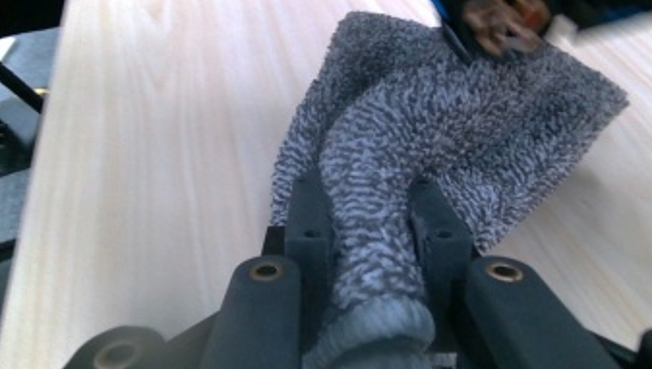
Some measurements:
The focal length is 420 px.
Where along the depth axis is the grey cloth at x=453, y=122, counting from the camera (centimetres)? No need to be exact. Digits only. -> 10
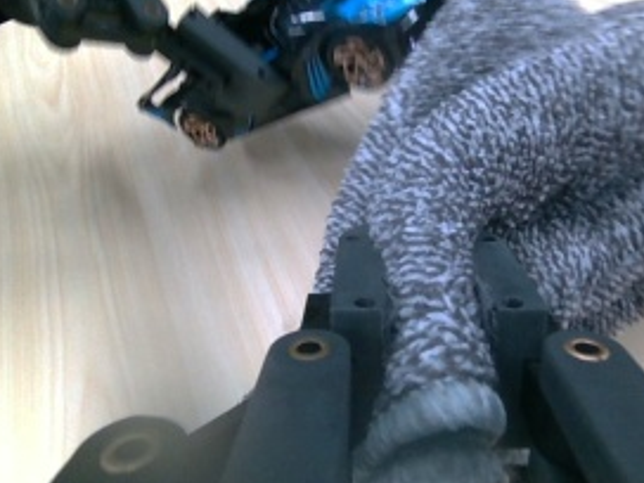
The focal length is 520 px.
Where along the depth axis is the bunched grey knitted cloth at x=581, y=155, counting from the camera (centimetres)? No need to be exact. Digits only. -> 10
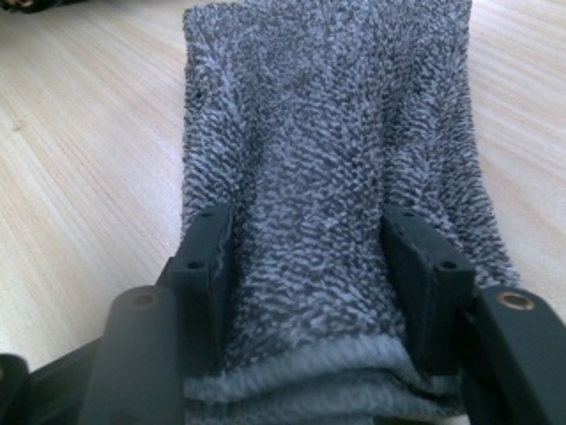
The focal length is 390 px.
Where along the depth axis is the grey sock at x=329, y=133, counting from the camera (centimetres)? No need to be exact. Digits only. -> 10
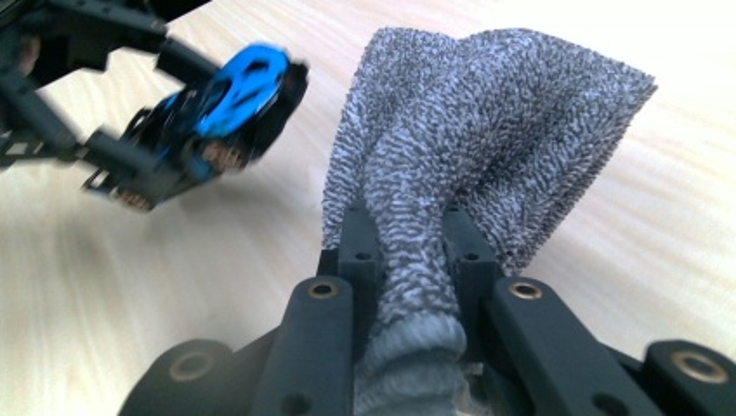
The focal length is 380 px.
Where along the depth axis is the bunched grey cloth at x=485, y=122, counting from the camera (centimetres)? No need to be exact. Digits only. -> 10
